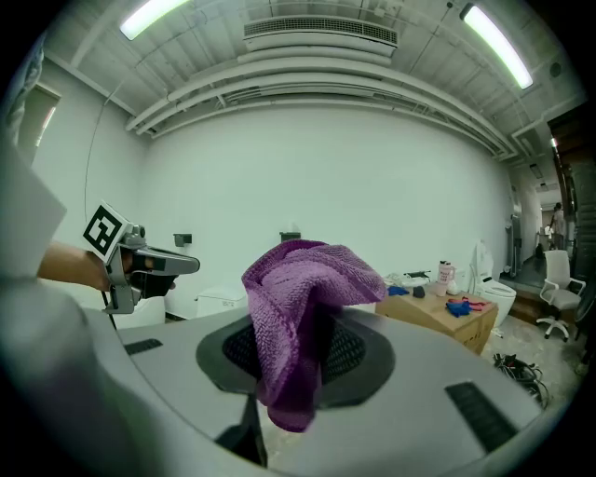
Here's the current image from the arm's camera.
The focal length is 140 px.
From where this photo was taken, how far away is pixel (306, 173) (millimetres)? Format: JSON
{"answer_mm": 1151}

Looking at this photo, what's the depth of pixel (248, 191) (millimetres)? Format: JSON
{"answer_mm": 1166}

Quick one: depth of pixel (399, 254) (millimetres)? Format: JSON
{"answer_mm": 1123}

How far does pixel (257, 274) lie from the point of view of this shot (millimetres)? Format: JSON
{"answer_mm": 93}

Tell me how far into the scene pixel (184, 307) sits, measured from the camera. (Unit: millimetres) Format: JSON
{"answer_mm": 1196}

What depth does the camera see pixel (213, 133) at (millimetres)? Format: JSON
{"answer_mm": 1182}

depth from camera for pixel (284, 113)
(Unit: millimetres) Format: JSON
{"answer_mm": 1158}

